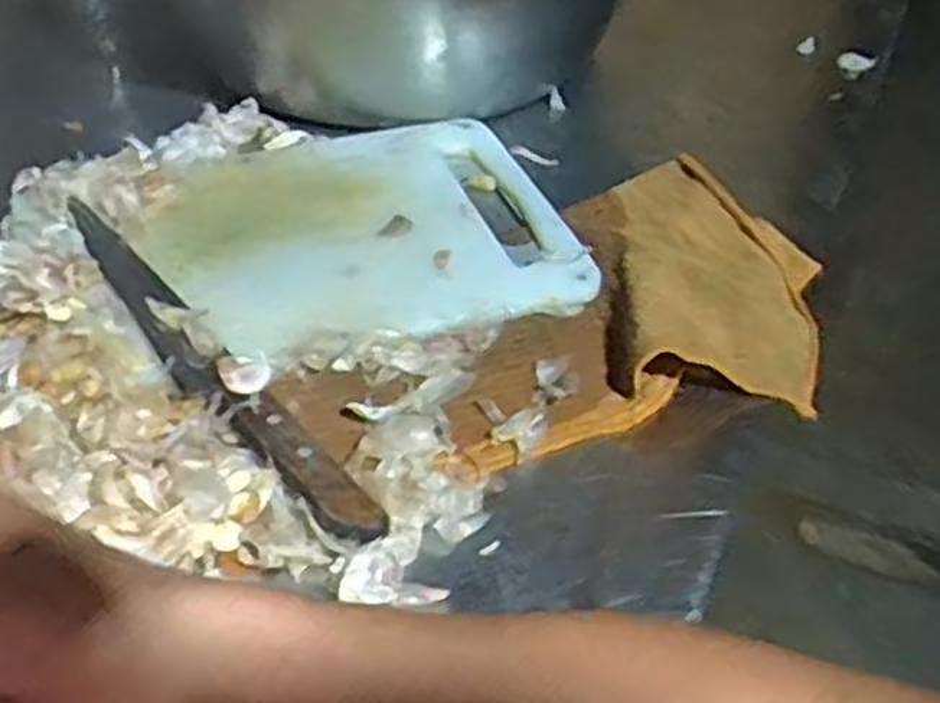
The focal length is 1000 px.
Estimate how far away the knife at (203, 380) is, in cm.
55.8
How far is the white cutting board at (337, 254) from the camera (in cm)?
66.7
